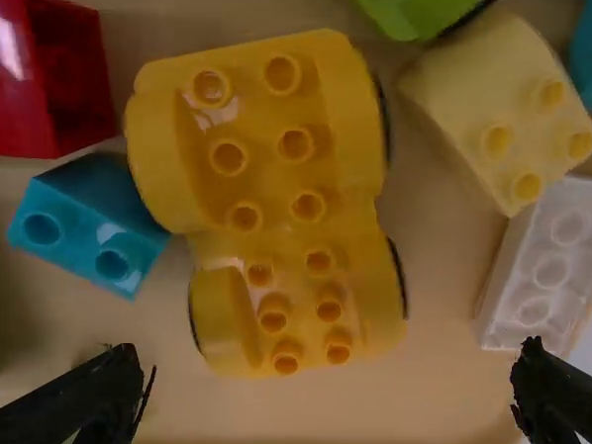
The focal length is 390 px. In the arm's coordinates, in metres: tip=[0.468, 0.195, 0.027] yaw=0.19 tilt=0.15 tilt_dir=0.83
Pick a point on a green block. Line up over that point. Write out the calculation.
Green block: pixel (408, 12)
Going straight down, the gripper lands at: (319, 328)
Offset right in the picture ≈ 0.022 m
Offset up in the picture ≈ 0.080 m
Picture right, in the arm's axes = (cos(yaw), sin(yaw)) = (cos(0.19), sin(0.19)) = (0.982, 0.189)
Picture up, in the arm's axes = (-sin(yaw), cos(yaw)) = (-0.189, 0.982)
Move = offset right * picture right + offset up * picture up = 0.022 * (0.982, 0.189) + 0.080 * (-0.189, 0.982) = (0.006, 0.083) m
New position = tip + move = (0.468, 0.195) + (0.006, 0.083) = (0.474, 0.278) m
Length of the move = sqrt(0.006^2 + 0.083^2) = 0.083 m
Lined up before moving (within 0.02 m)? 0.083 >= 0.02, so no
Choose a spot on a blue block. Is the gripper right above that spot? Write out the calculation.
Blue block: pixel (82, 219)
Going straight down, the gripper lands at: (319, 328)
Offset right in the picture ≈ -0.055 m
Offset up in the picture ≈ 0.036 m
Picture right, in the arm's axes = (cos(yaw), sin(yaw)) = (cos(0.19), sin(0.19)) = (0.982, 0.189)
Picture up, in the arm's axes = (-sin(yaw), cos(yaw)) = (-0.189, 0.982)
Move = offset right * picture right + offset up * picture up = -0.055 * (0.982, 0.189) + 0.036 * (-0.189, 0.982) = (-0.061, 0.025) m
New position = tip + move = (0.468, 0.195) + (-0.061, 0.025) = (0.407, 0.220) m
Length of the move = sqrt((-0.061)^2 + 0.025^2) = 0.066 m
Lined up (within 0.02 m)? 0.066 >= 0.02, so no
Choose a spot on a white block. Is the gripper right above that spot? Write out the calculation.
White block: pixel (561, 244)
Going straight down, the gripper lands at: (319, 328)
Offset right in the picture ≈ 0.080 m
Offset up in the picture ≈ 0.016 m
Picture right, in the arm's axes = (cos(yaw), sin(yaw)) = (cos(0.19), sin(0.19)) = (0.982, 0.189)
Picture up, in the arm's axes = (-sin(yaw), cos(yaw)) = (-0.189, 0.982)
Move = offset right * picture right + offset up * picture up = 0.080 * (0.982, 0.189) + 0.016 * (-0.189, 0.982) = (0.076, 0.031) m
New position = tip + move = (0.468, 0.195) + (0.076, 0.031) = (0.544, 0.226) m
Length of the move = sqrt(0.076^2 + 0.031^2) = 0.082 m
Lined up (within 0.02 m)? 0.082 >= 0.02, so no
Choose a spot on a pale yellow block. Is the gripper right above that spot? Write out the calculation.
Pale yellow block: pixel (502, 101)
Going straight down, the gripper lands at: (319, 328)
Offset right in the picture ≈ 0.048 m
Offset up in the picture ≈ 0.061 m
Picture right, in the arm's axes = (cos(yaw), sin(yaw)) = (cos(0.19), sin(0.19)) = (0.982, 0.189)
Picture up, in the arm's axes = (-sin(yaw), cos(yaw)) = (-0.189, 0.982)
Move = offset right * picture right + offset up * picture up = 0.048 * (0.982, 0.189) + 0.061 * (-0.189, 0.982) = (0.036, 0.069) m
New position = tip + move = (0.468, 0.195) + (0.036, 0.069) = (0.504, 0.264) m
Length of the move = sqrt(0.036^2 + 0.069^2) = 0.078 m
Lined up (within 0.02 m)? 0.078 >= 0.02, so no
